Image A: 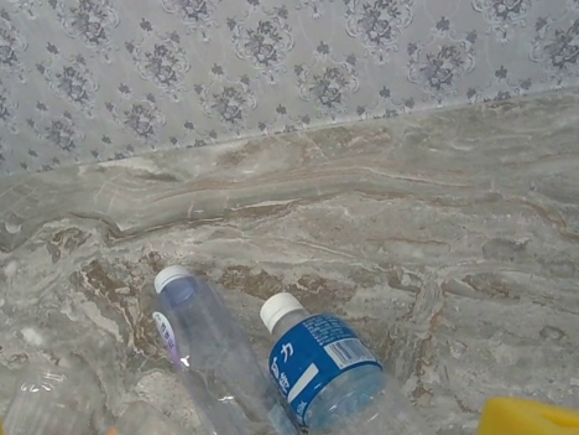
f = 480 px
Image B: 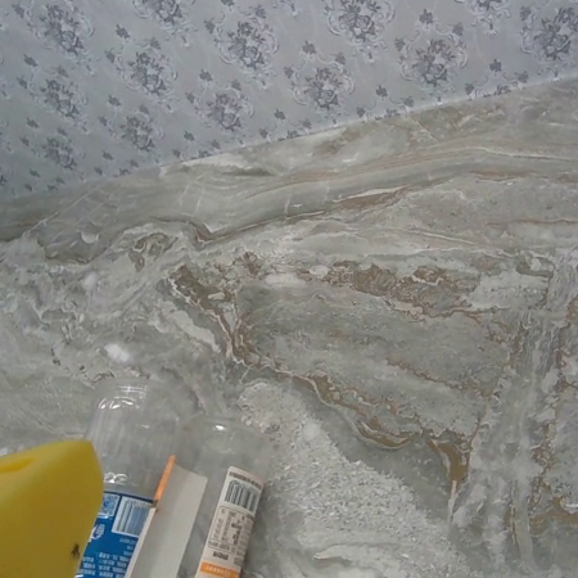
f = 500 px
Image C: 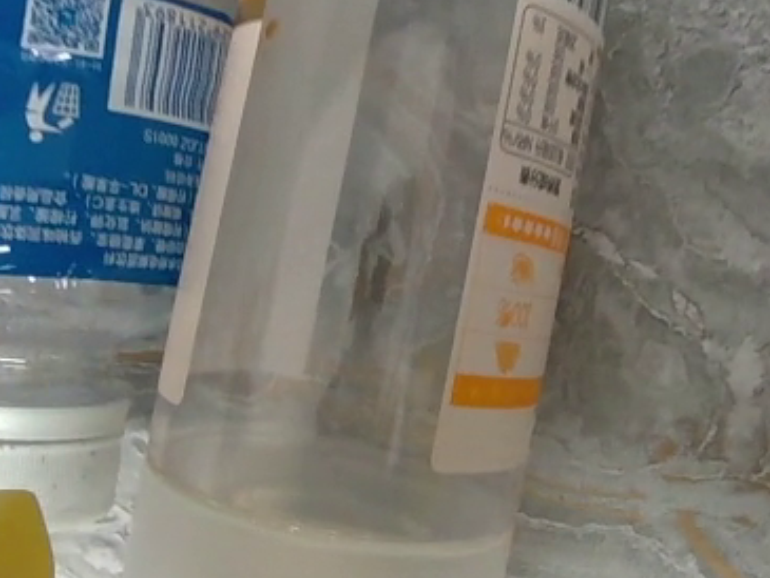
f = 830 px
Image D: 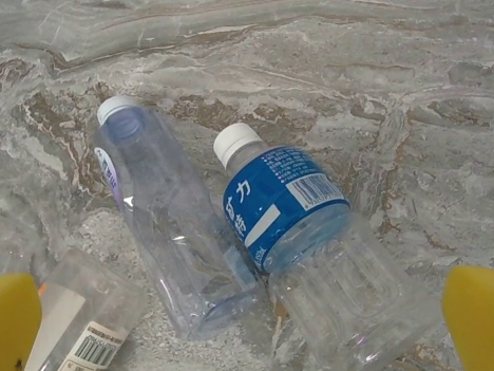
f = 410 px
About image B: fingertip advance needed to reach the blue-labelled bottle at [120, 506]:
128 millimetres.
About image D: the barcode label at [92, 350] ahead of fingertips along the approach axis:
78 millimetres.
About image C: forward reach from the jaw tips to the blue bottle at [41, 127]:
45 millimetres.
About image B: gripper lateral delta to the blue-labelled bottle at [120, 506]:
Left by 124 millimetres.
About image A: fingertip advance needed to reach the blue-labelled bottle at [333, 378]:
154 millimetres.
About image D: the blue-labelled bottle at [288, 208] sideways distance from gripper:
Right by 26 millimetres.
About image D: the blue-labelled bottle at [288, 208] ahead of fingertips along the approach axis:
106 millimetres.
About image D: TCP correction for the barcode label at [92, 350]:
Left by 78 millimetres; down by 125 millimetres.
